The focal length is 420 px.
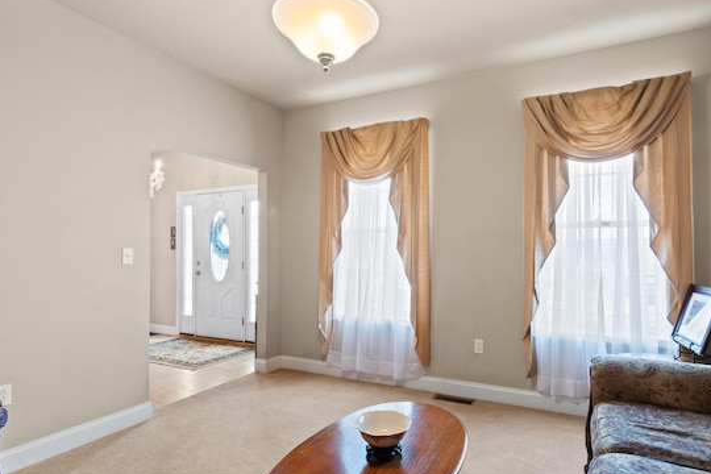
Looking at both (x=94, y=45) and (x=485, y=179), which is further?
(x=485, y=179)

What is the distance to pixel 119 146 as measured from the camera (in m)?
3.09

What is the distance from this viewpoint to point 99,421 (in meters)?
2.89

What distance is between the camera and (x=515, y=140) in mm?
3390

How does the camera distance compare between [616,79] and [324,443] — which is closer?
[324,443]

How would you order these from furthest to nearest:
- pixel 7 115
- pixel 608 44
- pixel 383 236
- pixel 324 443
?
pixel 383 236, pixel 608 44, pixel 7 115, pixel 324 443

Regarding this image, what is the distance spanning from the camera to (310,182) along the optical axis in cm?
447

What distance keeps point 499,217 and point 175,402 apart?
3143 millimetres

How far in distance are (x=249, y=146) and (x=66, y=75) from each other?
5.47 ft

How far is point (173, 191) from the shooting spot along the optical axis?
6517 mm

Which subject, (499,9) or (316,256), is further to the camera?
(316,256)

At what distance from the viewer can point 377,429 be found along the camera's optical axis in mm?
1750

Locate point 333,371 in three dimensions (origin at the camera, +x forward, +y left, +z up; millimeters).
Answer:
(4214, 214, -1371)

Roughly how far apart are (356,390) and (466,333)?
113 cm

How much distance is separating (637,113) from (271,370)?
4.02 meters

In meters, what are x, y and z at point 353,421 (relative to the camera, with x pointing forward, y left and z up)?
(2.08, 0.01, -0.93)

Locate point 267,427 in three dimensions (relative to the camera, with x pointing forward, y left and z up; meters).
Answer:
(3.01, 0.63, -1.37)

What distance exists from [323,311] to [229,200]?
266cm

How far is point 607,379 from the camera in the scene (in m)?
2.15

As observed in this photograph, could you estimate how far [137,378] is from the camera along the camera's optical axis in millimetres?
3180

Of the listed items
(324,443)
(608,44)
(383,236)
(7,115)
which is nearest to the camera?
(324,443)

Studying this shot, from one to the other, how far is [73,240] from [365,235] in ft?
7.51

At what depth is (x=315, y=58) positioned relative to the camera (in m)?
1.91
